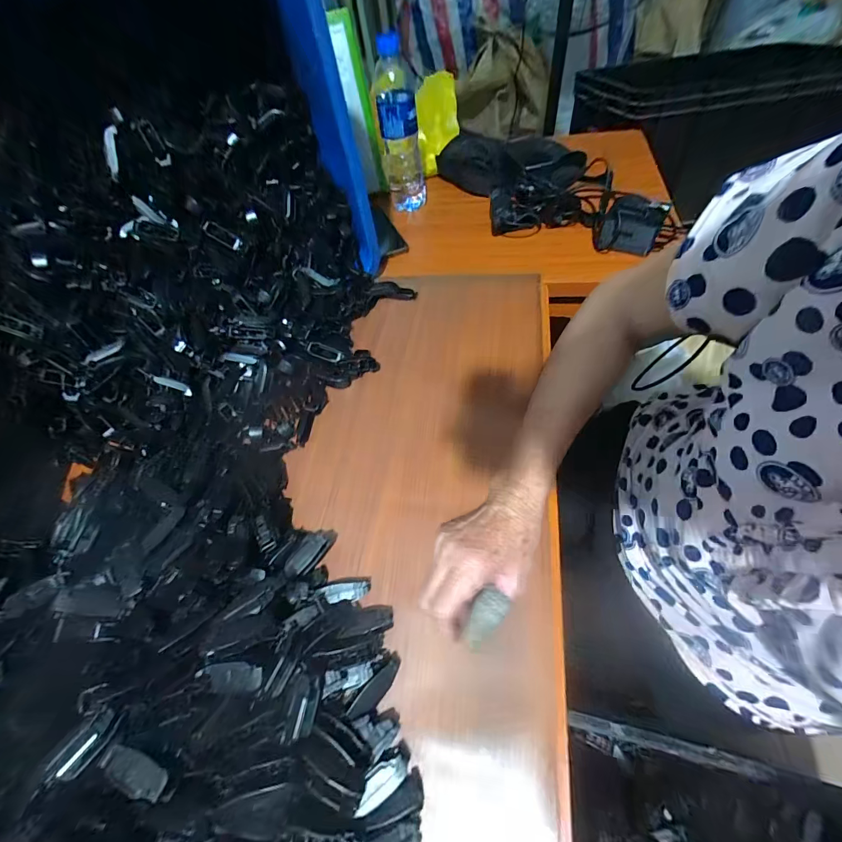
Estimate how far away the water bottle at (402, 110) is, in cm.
61.7
